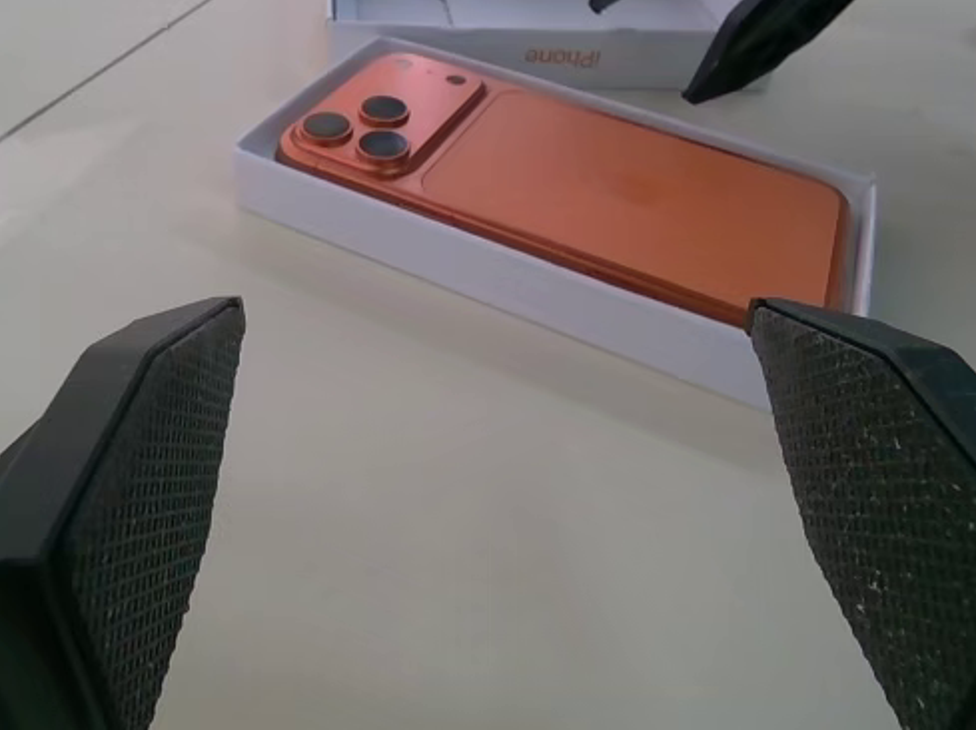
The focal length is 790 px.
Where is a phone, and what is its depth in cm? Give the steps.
Pixel: (705, 230)
Edges: (316, 107), (841, 273)
Span in pixels = √((841 − 316)² + (273 − 107)²) = 551 px
True span ≈ 15.4 cm
Distance = focal length × true span ÷ span in pixels = 790 × 15.4 ÷ 551 = 22.1 cm
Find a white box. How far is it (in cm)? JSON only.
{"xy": [705, 352], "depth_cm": 19.0}
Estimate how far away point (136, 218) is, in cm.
23.4
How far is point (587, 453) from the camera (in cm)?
17.9
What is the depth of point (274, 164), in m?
0.221
